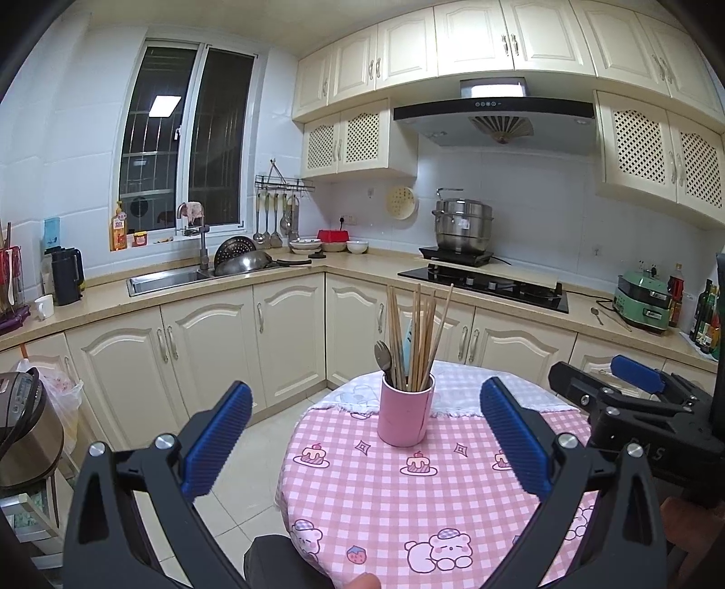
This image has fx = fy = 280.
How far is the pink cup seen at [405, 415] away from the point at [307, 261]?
113.1 centimetres.
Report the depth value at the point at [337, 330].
149.7 centimetres.
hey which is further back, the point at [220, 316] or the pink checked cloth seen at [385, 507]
The point at [220, 316].
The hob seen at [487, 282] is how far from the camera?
105.2 centimetres.
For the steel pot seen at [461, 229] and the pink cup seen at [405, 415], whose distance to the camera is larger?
The steel pot.
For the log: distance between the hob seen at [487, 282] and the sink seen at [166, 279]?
145.1 centimetres.
